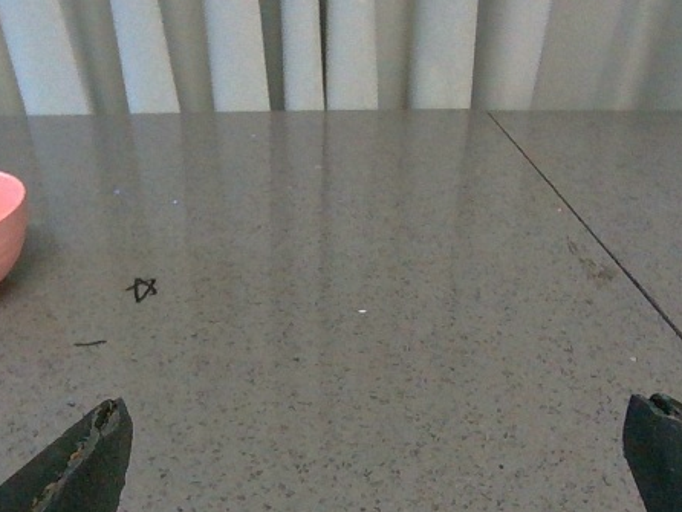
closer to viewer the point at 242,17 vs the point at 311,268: point at 311,268
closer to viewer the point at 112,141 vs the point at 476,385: point at 476,385
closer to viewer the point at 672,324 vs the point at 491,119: point at 672,324
